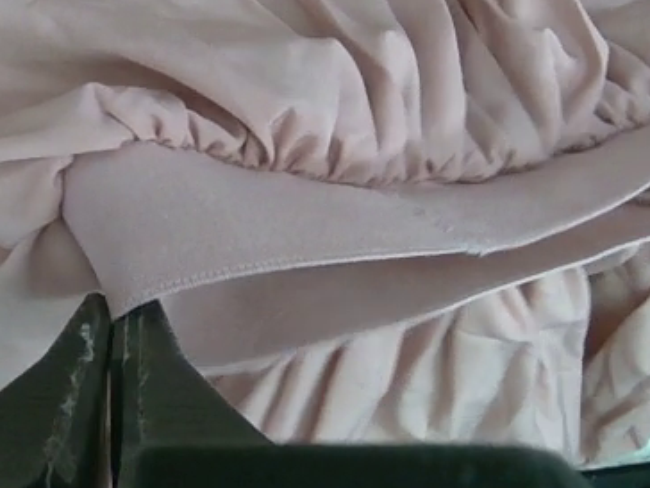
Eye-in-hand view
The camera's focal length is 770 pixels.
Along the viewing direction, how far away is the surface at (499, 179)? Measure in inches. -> 12.5 inches
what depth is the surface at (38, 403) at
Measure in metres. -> 0.086 metres
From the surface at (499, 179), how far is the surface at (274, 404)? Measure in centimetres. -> 12.2 centimetres
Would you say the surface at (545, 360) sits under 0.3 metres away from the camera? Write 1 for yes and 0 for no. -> 0
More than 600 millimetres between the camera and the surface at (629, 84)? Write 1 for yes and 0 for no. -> 0
